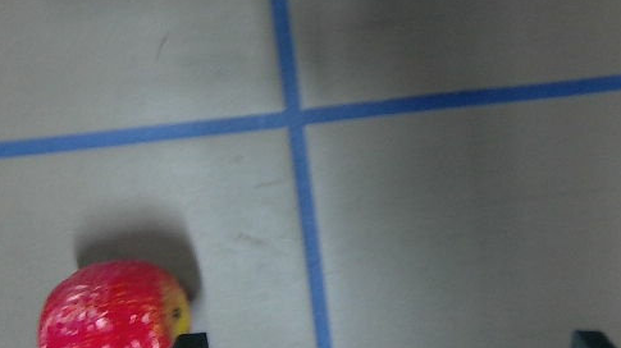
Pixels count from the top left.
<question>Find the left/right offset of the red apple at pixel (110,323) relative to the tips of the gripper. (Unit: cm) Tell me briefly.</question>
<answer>That's 14.2 cm left.</answer>
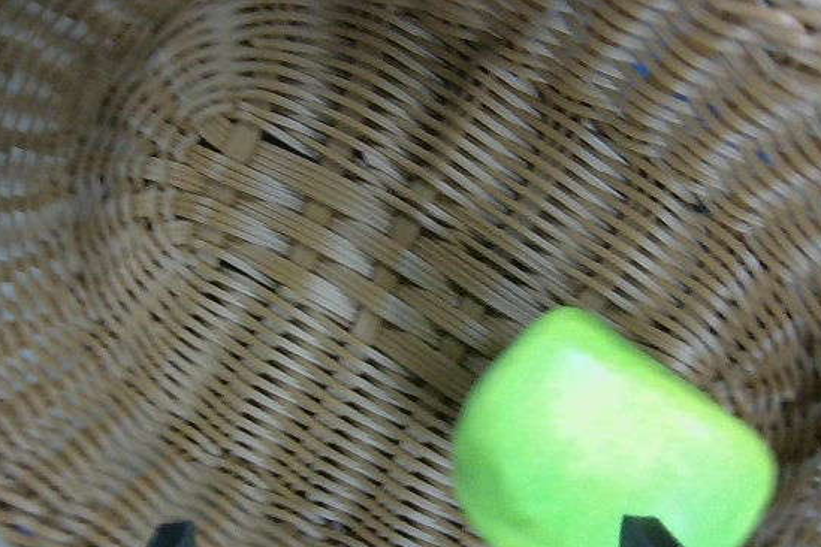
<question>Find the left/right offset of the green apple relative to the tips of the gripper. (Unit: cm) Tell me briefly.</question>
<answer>That's 4.8 cm right.</answer>
